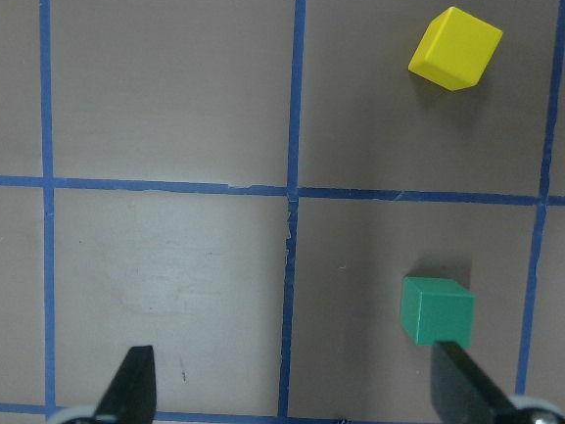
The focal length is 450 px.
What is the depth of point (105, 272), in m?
0.46
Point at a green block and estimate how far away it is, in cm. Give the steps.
Position in the image: (438, 306)
Edge pixels: (400, 310), (472, 314)
Size in pixels = sqrt((472 - 400)**2 + (314 - 310)**2) = 72 px
Actual size ~ 6.4 cm
Depth = focal length * actual size / size in pixels = 450 * 6.4 / 72 = 40.0 cm
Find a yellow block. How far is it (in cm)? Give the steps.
Position in the image: (454, 51)
Edge pixels: (424, 34), (486, 66)
Size in pixels = sqrt((486 - 424)**2 + (66 - 34)**2) = 70 px
Actual size ~ 6.1 cm
Depth = focal length * actual size / size in pixels = 450 * 6.1 / 70 = 39.2 cm
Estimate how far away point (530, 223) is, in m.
0.44
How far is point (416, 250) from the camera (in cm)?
44.7
